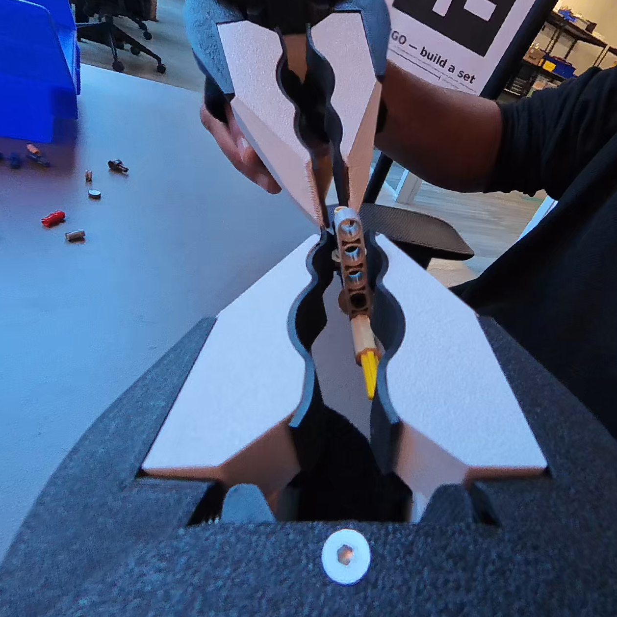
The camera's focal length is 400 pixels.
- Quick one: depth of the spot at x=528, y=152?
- Approximately 14.0 inches.
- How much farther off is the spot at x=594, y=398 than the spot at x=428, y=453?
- The spot at x=594, y=398 sits 7.7 inches further back.
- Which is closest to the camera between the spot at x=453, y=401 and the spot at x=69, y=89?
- It looks like the spot at x=453, y=401 is nearer.
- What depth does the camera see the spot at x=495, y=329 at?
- That's 3.5 inches.
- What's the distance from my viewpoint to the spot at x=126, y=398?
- The depth is 3.2 inches.
